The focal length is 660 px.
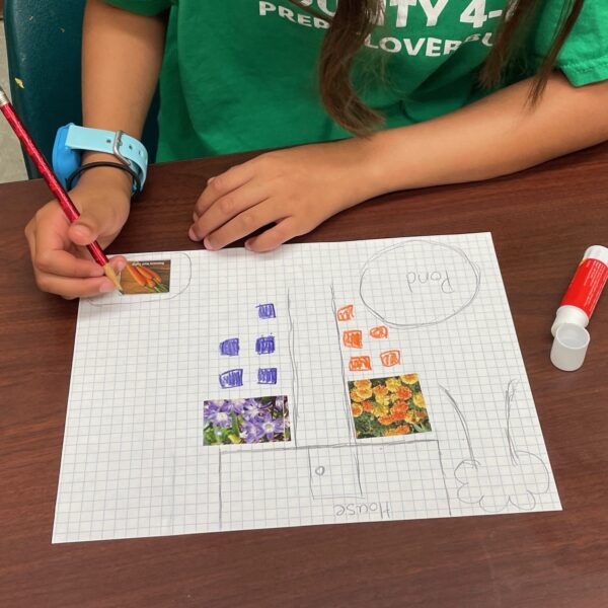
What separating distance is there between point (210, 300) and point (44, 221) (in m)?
0.17

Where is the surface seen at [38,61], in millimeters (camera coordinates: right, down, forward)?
(-309, -282, 769)

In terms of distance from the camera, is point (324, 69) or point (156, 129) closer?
point (324, 69)

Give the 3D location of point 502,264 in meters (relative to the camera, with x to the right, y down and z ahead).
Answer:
(0.18, -0.04, 0.59)

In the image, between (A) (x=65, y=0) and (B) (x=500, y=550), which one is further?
(A) (x=65, y=0)

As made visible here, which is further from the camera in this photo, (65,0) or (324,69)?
(65,0)

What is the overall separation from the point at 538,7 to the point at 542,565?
0.52m

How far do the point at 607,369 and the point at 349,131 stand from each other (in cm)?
33

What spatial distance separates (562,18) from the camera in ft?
2.08

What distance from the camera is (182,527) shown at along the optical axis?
460 millimetres

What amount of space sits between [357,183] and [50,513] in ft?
1.28

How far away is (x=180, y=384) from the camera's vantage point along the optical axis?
1.73ft

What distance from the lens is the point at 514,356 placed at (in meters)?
0.54

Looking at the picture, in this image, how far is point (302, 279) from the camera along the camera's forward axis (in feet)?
1.95

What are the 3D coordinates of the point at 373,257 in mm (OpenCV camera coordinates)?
(63, -42, 604)

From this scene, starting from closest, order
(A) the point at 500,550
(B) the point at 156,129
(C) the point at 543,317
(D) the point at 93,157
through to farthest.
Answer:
(A) the point at 500,550, (C) the point at 543,317, (D) the point at 93,157, (B) the point at 156,129

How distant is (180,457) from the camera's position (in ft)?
1.61

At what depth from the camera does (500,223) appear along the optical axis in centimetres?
62

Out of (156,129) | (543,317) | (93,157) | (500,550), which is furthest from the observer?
(156,129)

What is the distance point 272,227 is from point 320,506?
28cm

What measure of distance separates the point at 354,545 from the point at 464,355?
0.18 metres

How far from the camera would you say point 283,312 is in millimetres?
570

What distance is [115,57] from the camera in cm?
75
